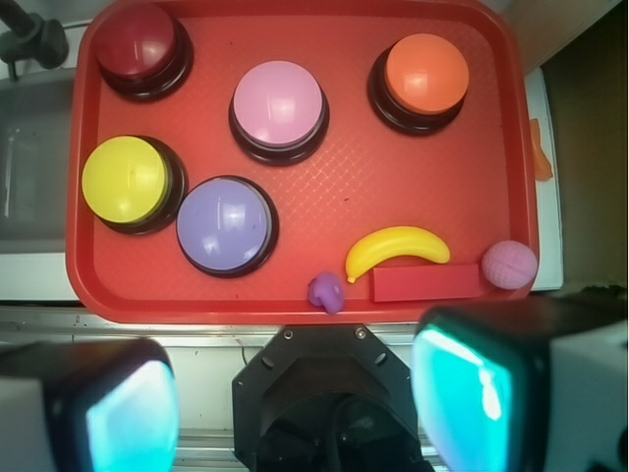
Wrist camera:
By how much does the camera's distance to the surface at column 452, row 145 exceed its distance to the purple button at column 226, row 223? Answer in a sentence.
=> The depth gap between the purple button at column 226, row 223 and the farther surface at column 452, row 145 is 4.2 centimetres.
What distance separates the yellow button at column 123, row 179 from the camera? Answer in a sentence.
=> By my estimate, the yellow button at column 123, row 179 is 24.1 centimetres from the camera.
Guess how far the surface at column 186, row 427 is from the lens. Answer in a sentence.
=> The photo places the surface at column 186, row 427 at a depth of 26.5 centimetres.
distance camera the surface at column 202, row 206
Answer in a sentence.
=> Relative to the camera, the surface at column 202, row 206 sits at a depth of 24.1 centimetres.
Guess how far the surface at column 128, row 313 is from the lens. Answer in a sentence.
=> The distance between the lens and the surface at column 128, row 313 is 25.5 centimetres.
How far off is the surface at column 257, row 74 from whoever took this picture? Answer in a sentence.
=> The surface at column 257, row 74 has a depth from the camera of 24.8 centimetres.
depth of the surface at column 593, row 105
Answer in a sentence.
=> The z-distance from the camera to the surface at column 593, row 105 is 24.2 centimetres.
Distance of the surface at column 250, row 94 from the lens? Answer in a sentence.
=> The depth at the surface at column 250, row 94 is 24.7 centimetres.
